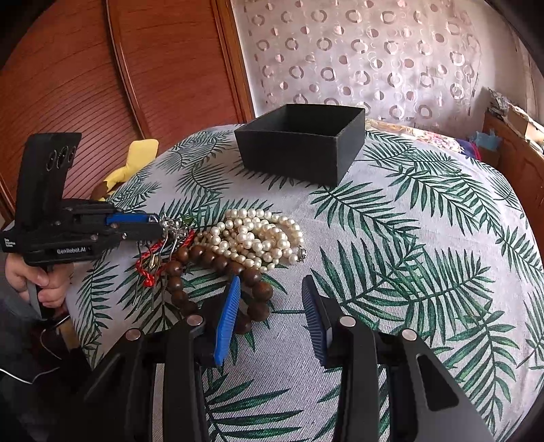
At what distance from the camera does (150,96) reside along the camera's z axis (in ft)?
2.31

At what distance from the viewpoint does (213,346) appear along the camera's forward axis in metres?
0.07

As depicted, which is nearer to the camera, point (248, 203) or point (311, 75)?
point (248, 203)

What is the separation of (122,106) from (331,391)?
42.57 inches

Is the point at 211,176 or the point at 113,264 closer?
the point at 113,264

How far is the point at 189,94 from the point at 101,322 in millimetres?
1148

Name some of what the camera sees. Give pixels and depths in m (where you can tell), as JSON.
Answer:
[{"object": "cream pearl necklace", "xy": [257, 237]}, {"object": "brown wooden bead bracelet", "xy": [218, 268]}, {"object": "open black box", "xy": [299, 142], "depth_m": 0.193}, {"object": "patterned curtain", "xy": [374, 51]}]

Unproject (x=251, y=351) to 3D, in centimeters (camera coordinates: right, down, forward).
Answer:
(-1.2, 7.5, 11.4)

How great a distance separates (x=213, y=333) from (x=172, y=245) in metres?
0.14

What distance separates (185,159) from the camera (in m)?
0.36

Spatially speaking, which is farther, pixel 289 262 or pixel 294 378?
pixel 289 262

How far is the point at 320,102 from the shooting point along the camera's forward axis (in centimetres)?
180.1

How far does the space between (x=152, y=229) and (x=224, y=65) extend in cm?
134.5

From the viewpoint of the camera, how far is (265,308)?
12.5 centimetres

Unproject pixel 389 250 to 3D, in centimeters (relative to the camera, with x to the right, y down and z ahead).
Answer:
(9.2, 1.6, 14.4)

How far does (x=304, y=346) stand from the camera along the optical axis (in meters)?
0.11

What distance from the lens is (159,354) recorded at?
0.203 ft

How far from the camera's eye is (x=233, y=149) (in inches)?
13.12
